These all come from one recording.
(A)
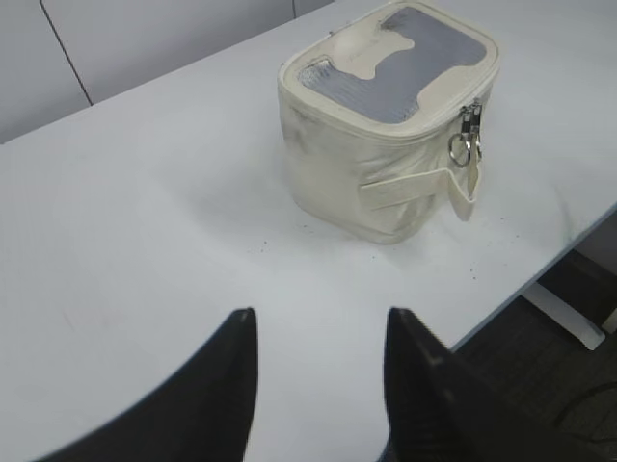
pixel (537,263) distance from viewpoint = 42.7 centimeters
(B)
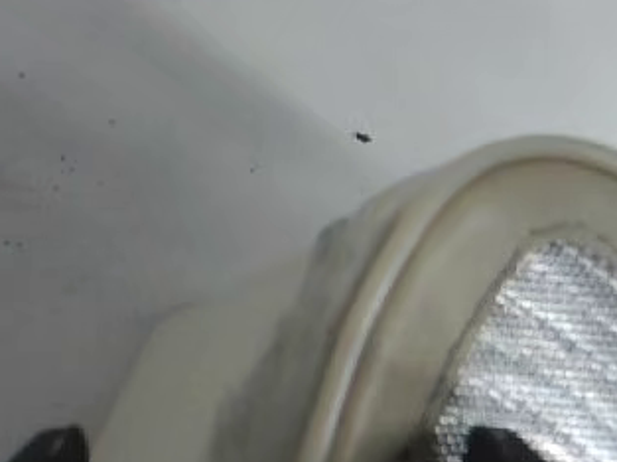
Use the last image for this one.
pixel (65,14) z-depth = 26.2 centimeters
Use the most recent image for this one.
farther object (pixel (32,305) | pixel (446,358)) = Pixel (32,305)
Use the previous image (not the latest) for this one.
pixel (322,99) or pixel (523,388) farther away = Pixel (523,388)
